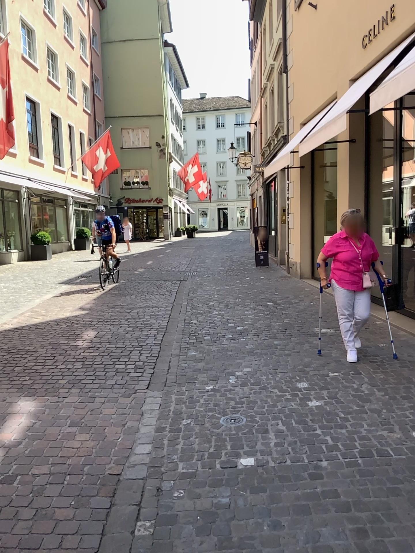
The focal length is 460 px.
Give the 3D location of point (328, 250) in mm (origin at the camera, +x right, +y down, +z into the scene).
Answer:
(1212, -245, 4648)

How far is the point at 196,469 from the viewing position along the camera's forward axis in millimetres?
2807

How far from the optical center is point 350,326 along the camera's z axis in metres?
4.66

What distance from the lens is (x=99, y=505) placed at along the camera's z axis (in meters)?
2.47

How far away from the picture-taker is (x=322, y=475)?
266 cm

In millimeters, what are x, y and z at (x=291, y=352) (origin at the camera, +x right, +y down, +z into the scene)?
(898, 831, 4957)

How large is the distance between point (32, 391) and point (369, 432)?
2774mm

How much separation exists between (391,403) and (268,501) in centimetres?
154

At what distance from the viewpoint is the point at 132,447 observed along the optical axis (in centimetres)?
310

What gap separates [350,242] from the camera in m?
4.60

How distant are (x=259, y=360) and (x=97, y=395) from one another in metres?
1.69

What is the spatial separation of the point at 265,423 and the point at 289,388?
68 cm

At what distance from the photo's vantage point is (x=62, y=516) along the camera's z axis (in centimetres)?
238

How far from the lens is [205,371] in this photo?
4516mm

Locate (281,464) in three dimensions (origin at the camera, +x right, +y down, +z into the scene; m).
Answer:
(0.44, 1.15, 2.80)

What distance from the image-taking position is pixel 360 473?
2.65 metres

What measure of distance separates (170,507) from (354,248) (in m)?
3.10

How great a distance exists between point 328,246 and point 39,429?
3124mm
